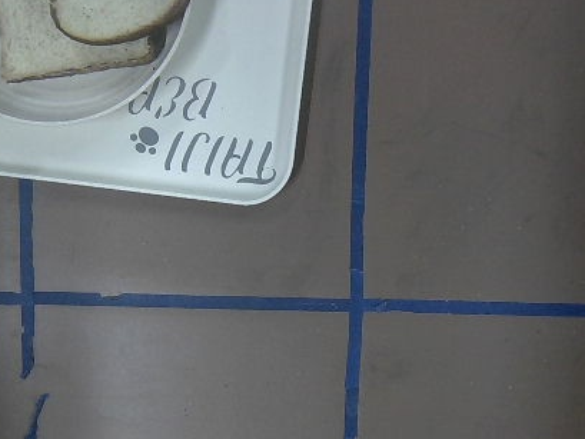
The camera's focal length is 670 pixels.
Input: From this vantage point, how far off is the surface at (371, 136) (cm)?
Output: 48.7 cm.
Input: what's the real distance the surface at (371, 136) to the surface at (2, 388)
(in cm)
Output: 33.3 cm.
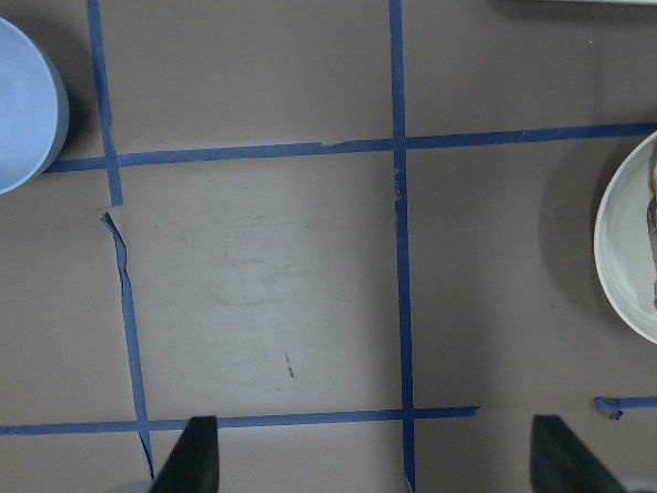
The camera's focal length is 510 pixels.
Input: From this vantage point, how far off is the surface at (545, 122) (cm)?
Output: 41.9 cm.
Input: what's the real distance the surface at (265, 210) to the surface at (300, 379)
(in cm)
Output: 15.3 cm.
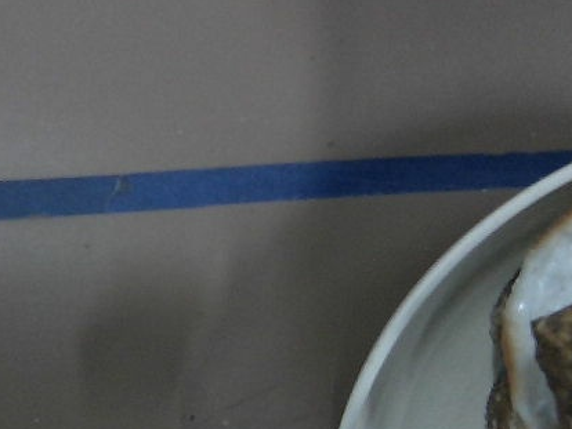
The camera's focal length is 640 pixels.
Input: From this vantage point, how far off is the surface at (534, 261) (cm)?
Output: 16.2 cm.
Input: what's the real distance the surface at (253, 193) to the surface at (105, 352)
(in cm)
Output: 5.9 cm.
